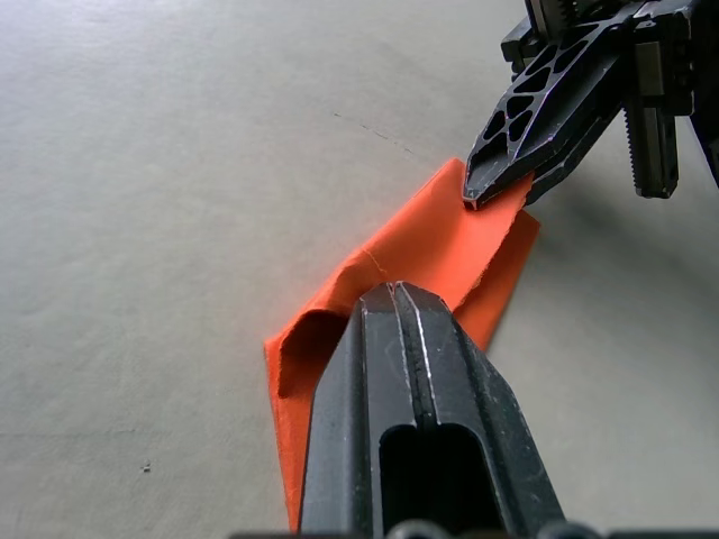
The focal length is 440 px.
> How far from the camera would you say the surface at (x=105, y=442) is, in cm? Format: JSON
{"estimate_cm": 7.4}
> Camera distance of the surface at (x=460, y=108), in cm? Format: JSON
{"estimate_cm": 18.8}
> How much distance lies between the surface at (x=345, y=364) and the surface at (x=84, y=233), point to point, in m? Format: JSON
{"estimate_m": 0.066}
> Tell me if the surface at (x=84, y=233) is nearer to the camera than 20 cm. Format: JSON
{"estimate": true}
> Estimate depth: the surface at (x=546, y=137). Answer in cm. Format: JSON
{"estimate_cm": 13.5}
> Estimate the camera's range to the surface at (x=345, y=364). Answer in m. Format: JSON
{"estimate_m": 0.070}
